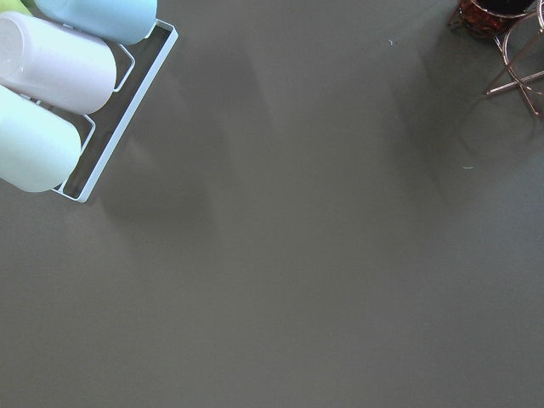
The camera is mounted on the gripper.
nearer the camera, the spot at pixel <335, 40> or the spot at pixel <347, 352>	spot at pixel <347, 352>
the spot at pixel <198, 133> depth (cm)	44.3
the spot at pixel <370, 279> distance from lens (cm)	39.8
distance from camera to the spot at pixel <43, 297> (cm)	42.3
